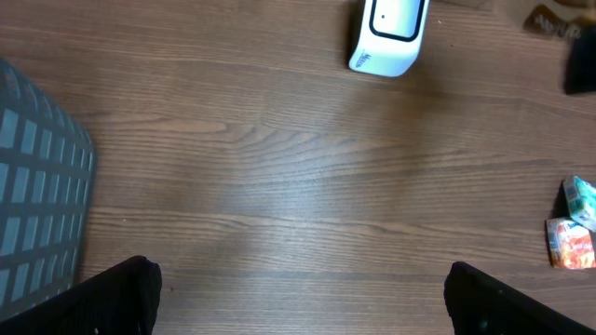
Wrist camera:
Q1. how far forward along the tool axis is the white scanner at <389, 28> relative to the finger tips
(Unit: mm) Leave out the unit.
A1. 379

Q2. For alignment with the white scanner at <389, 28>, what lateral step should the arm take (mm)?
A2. 122 right

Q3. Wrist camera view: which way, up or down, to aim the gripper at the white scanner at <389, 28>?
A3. up

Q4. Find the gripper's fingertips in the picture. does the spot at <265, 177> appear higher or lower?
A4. higher

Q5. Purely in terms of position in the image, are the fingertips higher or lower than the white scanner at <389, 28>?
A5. lower

